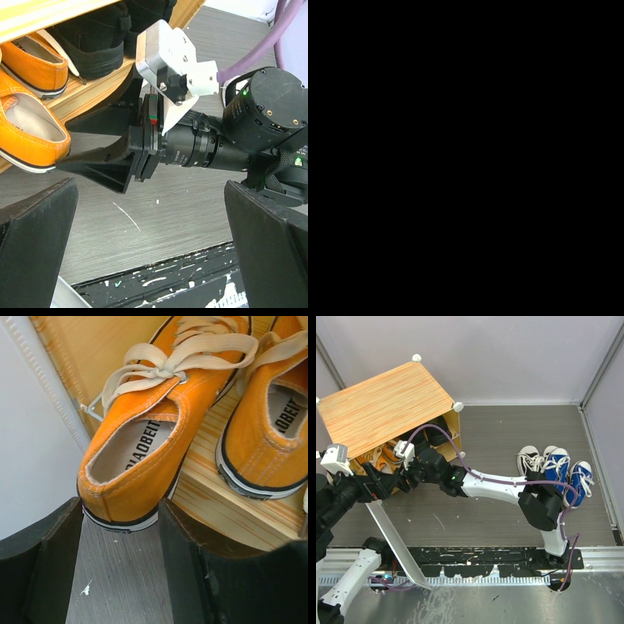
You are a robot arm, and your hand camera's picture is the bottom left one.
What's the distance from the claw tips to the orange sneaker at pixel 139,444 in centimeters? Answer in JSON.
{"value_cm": 6.0}
